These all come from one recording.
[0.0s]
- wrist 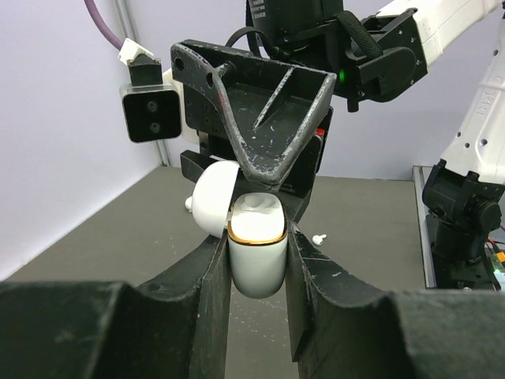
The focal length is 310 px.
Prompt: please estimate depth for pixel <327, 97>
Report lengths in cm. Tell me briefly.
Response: Around 15.8 cm.

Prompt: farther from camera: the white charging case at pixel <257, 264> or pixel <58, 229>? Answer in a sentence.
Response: That's pixel <58, 229>.

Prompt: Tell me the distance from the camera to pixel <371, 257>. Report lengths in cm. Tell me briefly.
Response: 50.6 cm from the camera.

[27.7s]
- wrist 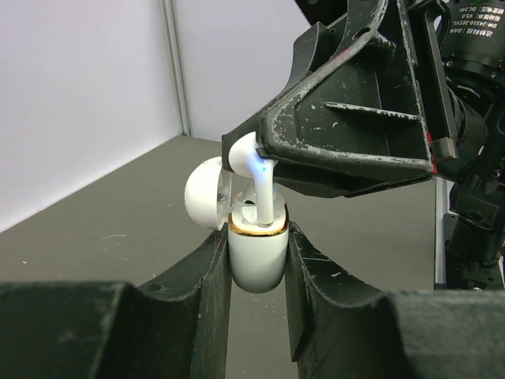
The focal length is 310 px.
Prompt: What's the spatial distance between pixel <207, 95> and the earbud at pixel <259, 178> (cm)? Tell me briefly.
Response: Approximately 86.8 cm.

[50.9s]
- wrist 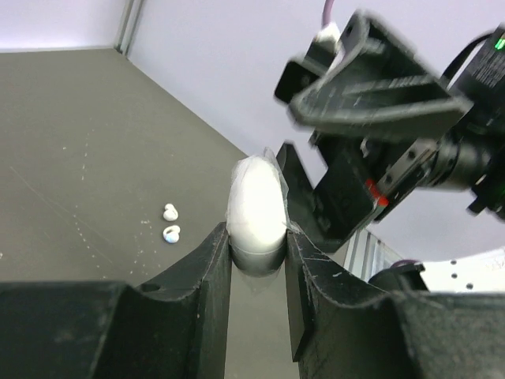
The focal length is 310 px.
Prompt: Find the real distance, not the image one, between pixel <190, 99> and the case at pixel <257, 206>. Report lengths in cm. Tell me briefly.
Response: Estimated: 70.4 cm.

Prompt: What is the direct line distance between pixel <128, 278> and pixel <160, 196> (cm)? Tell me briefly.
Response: Close to 15.1 cm.

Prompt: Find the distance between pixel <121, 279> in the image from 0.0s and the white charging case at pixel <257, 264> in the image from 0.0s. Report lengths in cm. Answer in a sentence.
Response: It's about 49.4 cm.

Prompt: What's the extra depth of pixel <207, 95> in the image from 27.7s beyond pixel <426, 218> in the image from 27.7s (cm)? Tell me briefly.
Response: Around 35.1 cm, I think.

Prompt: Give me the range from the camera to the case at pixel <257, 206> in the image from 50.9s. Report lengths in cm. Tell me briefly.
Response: 12.8 cm.

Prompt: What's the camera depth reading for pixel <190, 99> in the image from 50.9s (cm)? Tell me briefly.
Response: 77.1 cm, roughly.

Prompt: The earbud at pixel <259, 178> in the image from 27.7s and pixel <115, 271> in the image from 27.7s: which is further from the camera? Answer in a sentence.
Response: Pixel <115, 271> in the image from 27.7s is the farther one.

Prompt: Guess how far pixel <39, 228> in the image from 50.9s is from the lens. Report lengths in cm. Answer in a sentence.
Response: The camera is 35.1 cm from pixel <39, 228> in the image from 50.9s.

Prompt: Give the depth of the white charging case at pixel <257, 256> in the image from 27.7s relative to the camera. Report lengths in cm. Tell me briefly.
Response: 10.6 cm or so.

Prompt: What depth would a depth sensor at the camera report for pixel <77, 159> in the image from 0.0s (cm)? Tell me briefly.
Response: Maybe 72.1 cm.

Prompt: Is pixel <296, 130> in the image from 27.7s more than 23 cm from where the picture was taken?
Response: no

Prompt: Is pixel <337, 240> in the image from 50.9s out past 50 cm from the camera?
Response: no

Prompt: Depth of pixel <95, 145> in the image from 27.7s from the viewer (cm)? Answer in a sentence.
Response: It's about 72.8 cm away.

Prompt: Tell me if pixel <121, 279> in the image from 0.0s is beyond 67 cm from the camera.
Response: no

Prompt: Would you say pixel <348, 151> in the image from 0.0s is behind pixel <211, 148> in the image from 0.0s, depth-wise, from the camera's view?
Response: yes

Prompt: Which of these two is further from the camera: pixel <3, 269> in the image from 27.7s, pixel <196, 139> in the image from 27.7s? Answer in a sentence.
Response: That's pixel <196, 139> in the image from 27.7s.

